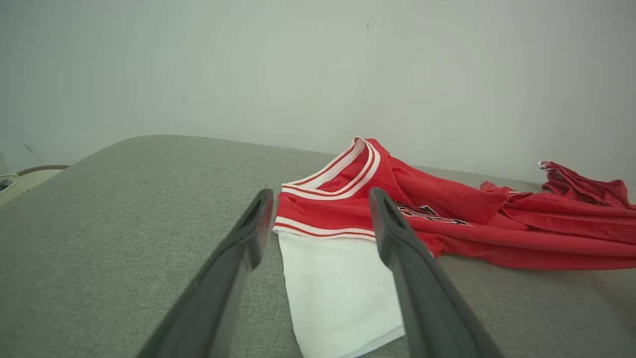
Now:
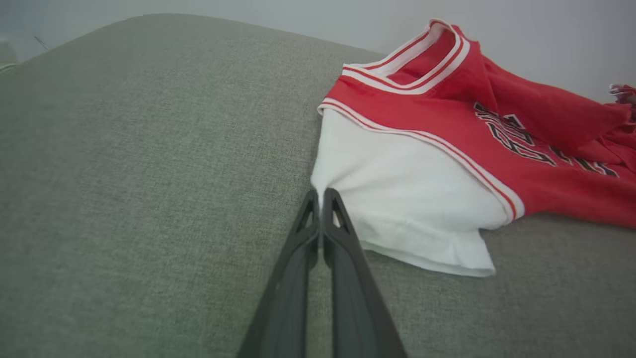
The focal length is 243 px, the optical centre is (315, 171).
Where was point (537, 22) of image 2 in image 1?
[467, 114]
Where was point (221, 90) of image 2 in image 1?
[190, 226]
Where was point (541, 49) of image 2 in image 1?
[477, 134]
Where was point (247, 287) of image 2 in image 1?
out of view
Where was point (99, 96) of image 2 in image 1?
[83, 242]
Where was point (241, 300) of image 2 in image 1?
out of view
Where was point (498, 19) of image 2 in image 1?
[435, 116]
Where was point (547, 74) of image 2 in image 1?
[488, 152]
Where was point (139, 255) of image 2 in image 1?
out of view
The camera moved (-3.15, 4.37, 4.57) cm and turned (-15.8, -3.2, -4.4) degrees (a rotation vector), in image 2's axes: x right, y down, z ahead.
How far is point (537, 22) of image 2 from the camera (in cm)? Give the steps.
Match in image 1: (467, 114)
Lens distortion: too large to triangulate
Depth by eye ~ 46.0 cm
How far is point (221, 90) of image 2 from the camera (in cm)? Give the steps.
Match in image 1: (190, 226)
Lens distortion: small
Without the rotation = (190, 226) rotated by (15.8, 3.2, 4.4) degrees = (208, 149)
Shift in y = 149 - 90 = 59 px
Pixels from centre = 149 - 171 = -22 px
Depth = (focal length * move down - pixels from centre * move ahead) / shift = (243 * 4.37 - (-22) * 4.57) / 59 = (1061.91 - (-100.54)) / 59 = 1162.45 / 59 = 19.7 cm
